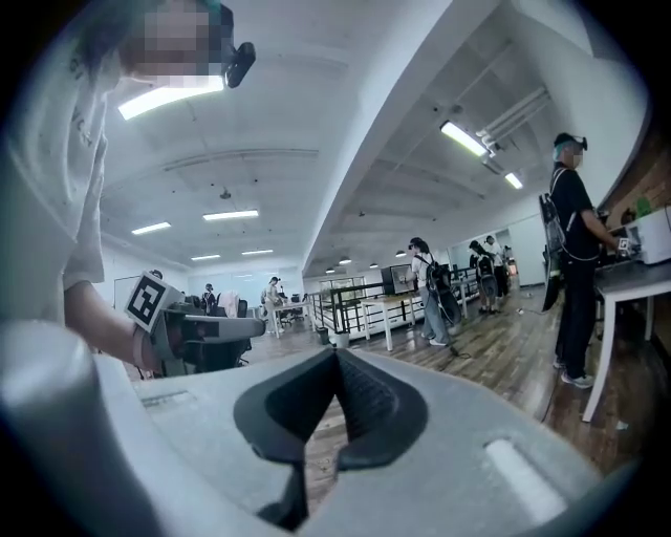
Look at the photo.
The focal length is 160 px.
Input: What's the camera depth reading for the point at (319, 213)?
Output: 3.12 m
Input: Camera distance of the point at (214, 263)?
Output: 5.33 m
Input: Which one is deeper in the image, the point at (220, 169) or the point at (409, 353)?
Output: The point at (220, 169)
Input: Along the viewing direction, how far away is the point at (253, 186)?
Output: 3.34 m
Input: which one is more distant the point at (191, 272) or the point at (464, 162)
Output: The point at (191, 272)
